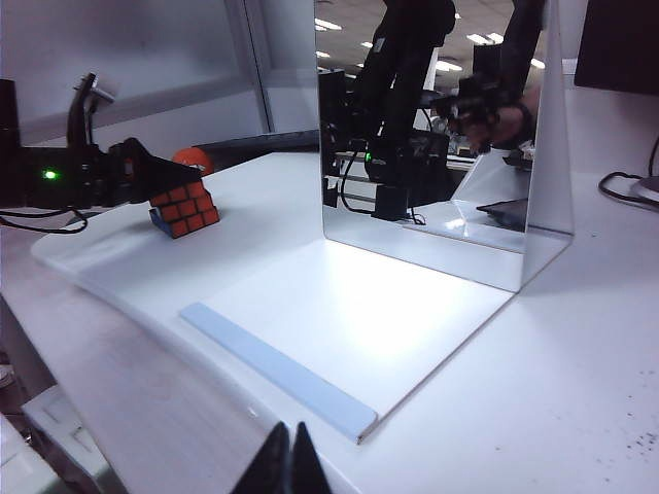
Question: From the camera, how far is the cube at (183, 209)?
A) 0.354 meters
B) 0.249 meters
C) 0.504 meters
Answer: C

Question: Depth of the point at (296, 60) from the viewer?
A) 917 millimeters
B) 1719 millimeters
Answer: A

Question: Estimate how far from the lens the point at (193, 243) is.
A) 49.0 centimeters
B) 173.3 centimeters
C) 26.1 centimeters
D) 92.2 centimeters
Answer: A

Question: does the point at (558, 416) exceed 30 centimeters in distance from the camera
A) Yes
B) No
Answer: B

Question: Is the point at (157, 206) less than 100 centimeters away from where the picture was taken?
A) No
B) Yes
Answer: B

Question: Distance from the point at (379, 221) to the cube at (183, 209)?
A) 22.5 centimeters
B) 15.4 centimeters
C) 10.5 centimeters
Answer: A

